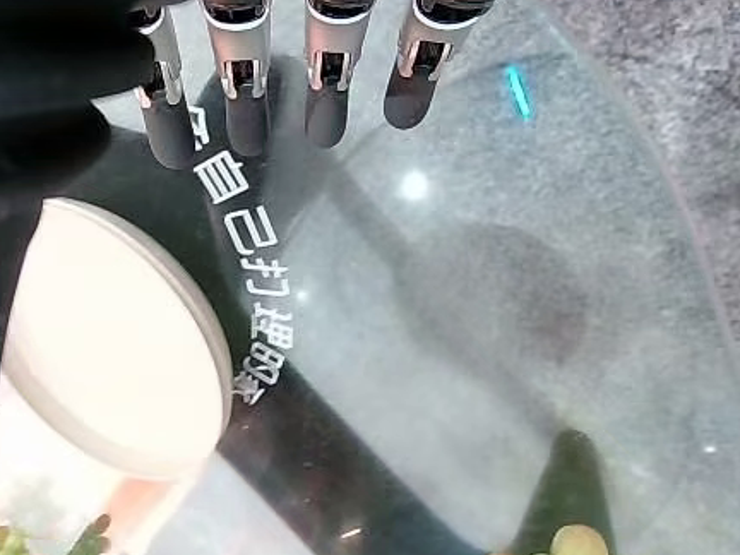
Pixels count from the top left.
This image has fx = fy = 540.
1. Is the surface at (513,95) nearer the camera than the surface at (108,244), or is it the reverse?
surface at (513,95)
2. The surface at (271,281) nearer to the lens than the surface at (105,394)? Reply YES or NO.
YES.
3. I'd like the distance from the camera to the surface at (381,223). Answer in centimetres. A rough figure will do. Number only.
24
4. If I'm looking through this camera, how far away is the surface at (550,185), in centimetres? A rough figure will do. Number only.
21
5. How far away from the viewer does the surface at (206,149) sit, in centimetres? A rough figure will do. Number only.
24
